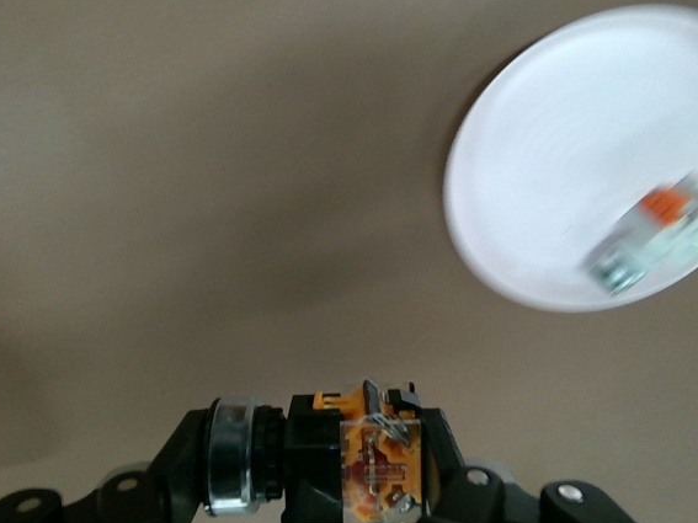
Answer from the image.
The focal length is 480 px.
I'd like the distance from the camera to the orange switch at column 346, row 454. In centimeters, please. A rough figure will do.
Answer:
14 centimeters
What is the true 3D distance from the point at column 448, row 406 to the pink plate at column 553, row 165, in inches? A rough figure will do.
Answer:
9 inches
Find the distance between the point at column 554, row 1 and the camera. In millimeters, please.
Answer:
259 millimeters
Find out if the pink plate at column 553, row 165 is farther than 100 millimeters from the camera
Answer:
Yep
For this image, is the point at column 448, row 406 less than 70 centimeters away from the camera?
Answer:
Yep
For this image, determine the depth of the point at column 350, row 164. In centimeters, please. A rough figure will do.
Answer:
31 centimeters
